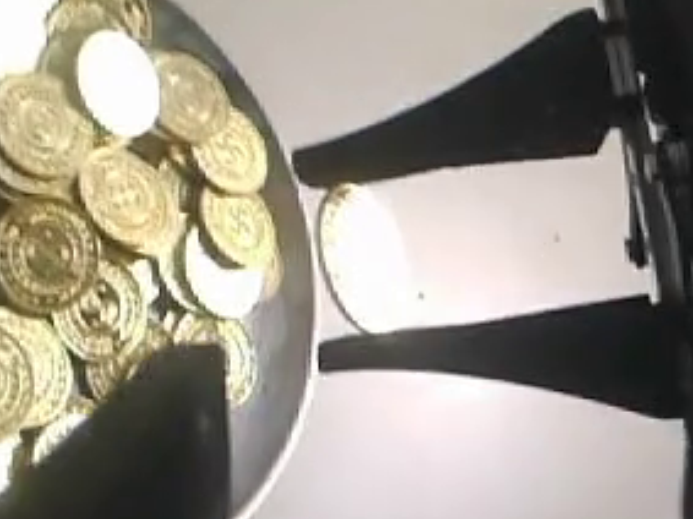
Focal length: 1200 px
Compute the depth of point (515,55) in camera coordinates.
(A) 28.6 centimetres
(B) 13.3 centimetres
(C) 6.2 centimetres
A
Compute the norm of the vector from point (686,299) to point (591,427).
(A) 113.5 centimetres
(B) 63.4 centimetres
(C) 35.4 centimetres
C
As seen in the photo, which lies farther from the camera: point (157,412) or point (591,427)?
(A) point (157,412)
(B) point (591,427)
B
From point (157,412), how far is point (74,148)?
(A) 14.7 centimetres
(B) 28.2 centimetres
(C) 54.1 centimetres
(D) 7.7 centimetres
B
